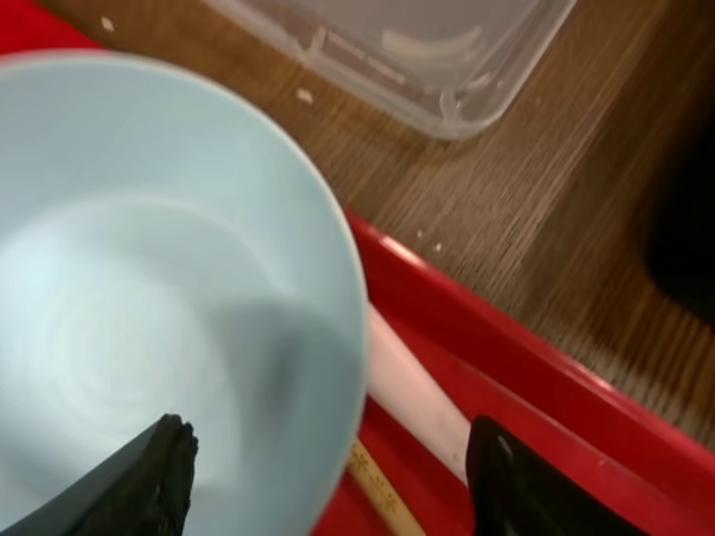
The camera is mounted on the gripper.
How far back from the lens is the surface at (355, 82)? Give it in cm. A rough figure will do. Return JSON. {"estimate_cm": 18}
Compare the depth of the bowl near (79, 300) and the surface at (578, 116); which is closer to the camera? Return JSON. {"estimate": "bowl near (79, 300)"}
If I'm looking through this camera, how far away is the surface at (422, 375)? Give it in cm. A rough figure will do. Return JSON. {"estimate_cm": 15}
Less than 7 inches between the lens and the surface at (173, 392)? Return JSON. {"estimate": true}
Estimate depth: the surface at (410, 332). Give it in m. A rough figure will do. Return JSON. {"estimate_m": 0.16}
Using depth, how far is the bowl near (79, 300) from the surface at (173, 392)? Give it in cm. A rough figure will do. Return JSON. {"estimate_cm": 4}
